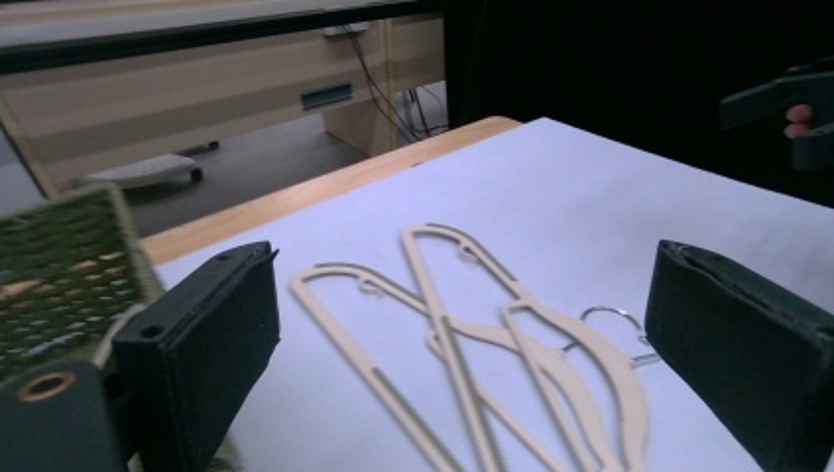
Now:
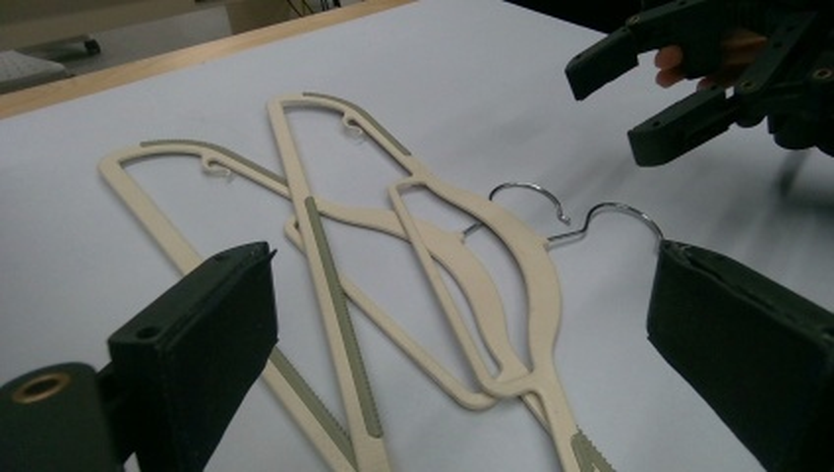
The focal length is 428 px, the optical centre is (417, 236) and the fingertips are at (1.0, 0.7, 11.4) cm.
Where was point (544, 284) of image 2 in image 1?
[632, 397]
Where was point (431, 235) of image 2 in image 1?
[539, 350]
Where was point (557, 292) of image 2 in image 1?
[643, 405]
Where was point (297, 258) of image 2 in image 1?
[440, 366]
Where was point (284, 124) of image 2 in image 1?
[416, 252]
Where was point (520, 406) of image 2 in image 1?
out of view
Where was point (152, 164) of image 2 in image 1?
[323, 282]
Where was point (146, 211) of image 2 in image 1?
[328, 322]
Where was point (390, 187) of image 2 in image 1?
[503, 308]
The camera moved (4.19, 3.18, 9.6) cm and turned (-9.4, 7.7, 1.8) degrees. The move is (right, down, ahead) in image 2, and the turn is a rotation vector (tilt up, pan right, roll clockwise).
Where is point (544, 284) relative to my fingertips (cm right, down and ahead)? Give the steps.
In image 1: (632, 397)
Lens distortion: small, but the point shifts too little to triangulate reliably
Depth by eye ≈ 23.3 cm
Right of the camera = (x − centre x) × depth / focal length = (544 − 417) × 23.3 / 428 = 6.9 cm
Down from the camera = (y − centre y) × depth / focal length = (284 − 236) × 23.3 / 428 = 2.6 cm
Offset = (right, down, depth) − fingertips = (6.9, 2.6, 23.3) − (1.0, 0.7, 11.4) = (5.9, 1.9, 11.9) cm
If I closed now, would that point be between the fingertips? no
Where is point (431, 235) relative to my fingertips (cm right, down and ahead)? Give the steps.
In image 1: (539, 350)
Lens distortion: small
Without the rotation = (539, 350) rotated by (9.4, -7.7, -1.8) degrees = (478, 272)
Disparity in x = 478 − 431 = 47 px
Pixels from centre = 478 − 417 = 61 px
Depth = (focal length × move right − pixels from centre × move ahead) / disparity = (428 × 4.19 − 61 × 9.6) / 47 = (1793.32 − 585.6) / 47 = 1207.72 / 47 = 25.7 cm
Right of the camera = (x − centre x) × depth / focal length = (431 − 417) × 25.7 / 428 = 0.8 cm
Down from the camera = (y − centre y) × depth / focal length = (235 − 236) × 25.7 / 428 = -0.1 cm
Offset = (right, down, depth) − fingertips = (0.8, -0.1, 25.7) − (1.0, 0.7, 11.4) = (-0.2, -0.8, 14.3) cm
If I closed now, would that point be between the fingertips? no
